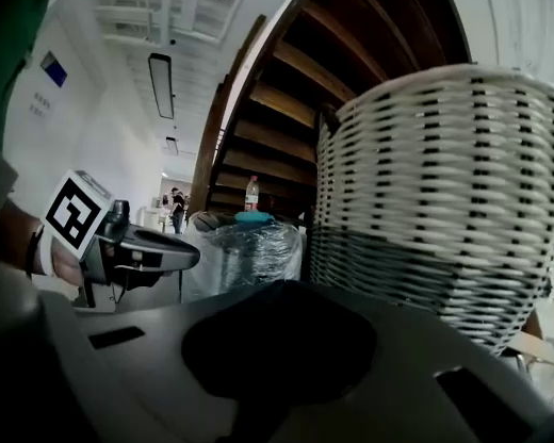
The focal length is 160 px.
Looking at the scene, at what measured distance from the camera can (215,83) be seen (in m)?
1.56

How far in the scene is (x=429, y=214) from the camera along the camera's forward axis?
0.09 metres

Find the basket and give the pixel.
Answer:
(443, 203)

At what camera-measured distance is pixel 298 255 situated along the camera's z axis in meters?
0.81

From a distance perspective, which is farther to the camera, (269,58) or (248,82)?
(248,82)

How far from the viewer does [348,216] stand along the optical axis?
157mm

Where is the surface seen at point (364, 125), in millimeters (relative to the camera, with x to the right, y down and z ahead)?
(81, -87, 120)

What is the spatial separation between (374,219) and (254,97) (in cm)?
102.3

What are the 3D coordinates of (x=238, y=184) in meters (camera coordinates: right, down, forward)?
(-0.389, -0.362, 1.548)

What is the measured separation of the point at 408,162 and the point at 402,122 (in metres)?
0.03

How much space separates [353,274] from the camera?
0.16 meters

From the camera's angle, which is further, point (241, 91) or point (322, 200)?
point (241, 91)

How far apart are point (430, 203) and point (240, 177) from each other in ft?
5.21

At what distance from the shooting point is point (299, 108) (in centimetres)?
96.2

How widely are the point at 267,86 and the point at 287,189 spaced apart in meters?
1.12

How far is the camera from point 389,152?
10.6 cm

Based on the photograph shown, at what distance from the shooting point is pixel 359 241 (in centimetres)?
14.6

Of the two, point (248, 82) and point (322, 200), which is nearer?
point (322, 200)
